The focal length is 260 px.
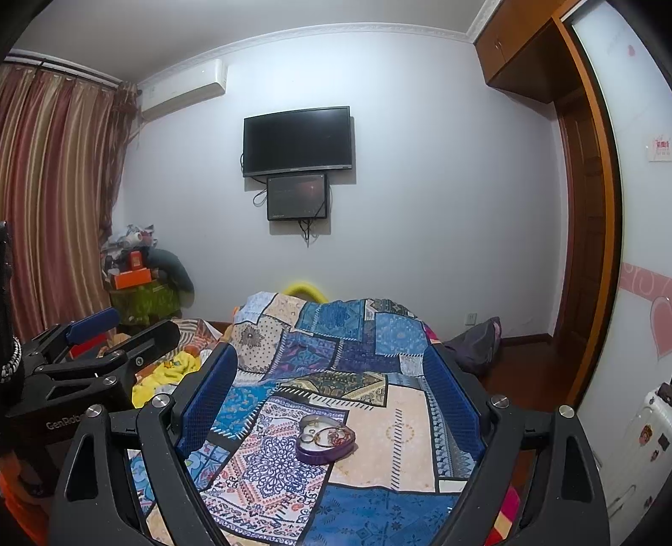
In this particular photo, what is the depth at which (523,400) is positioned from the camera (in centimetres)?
111.6

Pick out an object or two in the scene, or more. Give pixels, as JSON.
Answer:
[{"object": "white suitcase", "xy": [641, 443]}]

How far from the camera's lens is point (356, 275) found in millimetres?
1721

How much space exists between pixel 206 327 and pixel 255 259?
0.688 metres

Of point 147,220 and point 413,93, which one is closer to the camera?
point 413,93

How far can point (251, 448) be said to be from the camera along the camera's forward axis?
35.9 centimetres

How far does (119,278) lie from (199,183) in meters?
0.907

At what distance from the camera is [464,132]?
4.776 feet

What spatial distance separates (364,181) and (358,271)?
585mm

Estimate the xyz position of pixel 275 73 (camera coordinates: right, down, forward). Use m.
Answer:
(-0.425, -1.471, 1.478)

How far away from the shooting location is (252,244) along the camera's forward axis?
5.706 ft

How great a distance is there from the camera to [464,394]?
0.090 m

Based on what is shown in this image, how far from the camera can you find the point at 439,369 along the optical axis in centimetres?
11.1

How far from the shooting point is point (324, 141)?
1.495 meters

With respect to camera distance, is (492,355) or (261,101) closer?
(492,355)

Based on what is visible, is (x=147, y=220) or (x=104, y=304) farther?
(x=147, y=220)

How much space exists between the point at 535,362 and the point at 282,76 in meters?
2.805

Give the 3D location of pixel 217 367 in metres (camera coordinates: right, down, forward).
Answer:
(-0.053, 0.042, 0.103)
